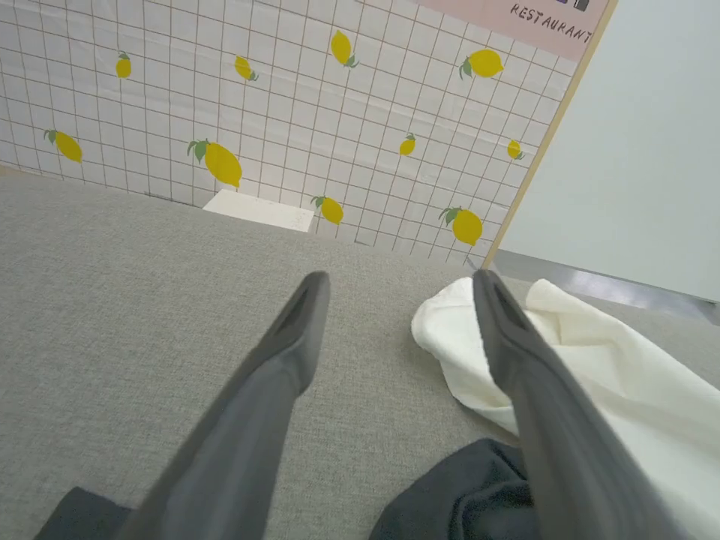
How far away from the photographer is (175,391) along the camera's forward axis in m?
0.208

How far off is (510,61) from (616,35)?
36.7cm

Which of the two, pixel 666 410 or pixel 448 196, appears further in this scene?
pixel 448 196

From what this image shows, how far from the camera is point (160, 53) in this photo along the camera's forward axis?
73.6 cm

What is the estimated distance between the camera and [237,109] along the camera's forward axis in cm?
79.3

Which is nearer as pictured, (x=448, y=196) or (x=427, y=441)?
(x=427, y=441)

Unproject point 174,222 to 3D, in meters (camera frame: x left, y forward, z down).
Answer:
(0.171, 0.350, -0.045)

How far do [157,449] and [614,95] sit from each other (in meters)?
1.174

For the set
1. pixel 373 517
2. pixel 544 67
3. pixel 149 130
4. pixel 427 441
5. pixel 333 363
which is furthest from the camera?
pixel 149 130

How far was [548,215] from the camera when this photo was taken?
1.093 m

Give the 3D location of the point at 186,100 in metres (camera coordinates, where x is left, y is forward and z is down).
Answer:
(0.367, 0.787, -0.359)

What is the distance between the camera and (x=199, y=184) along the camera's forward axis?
0.895 m

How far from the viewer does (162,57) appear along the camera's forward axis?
29.17 inches

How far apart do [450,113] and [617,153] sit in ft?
1.871

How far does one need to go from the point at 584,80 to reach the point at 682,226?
61.1 cm

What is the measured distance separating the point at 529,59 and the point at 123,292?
804 millimetres

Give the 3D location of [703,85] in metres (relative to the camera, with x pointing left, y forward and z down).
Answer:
(-0.902, 0.864, -0.484)

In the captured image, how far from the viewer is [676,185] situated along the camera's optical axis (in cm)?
101.6

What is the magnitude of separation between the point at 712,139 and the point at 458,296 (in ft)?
3.835

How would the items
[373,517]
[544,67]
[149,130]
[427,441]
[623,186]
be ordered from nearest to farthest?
1. [373,517]
2. [427,441]
3. [544,67]
4. [149,130]
5. [623,186]

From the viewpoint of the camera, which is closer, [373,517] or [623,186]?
[373,517]

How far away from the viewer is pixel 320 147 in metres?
0.829

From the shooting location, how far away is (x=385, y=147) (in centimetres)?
82.1
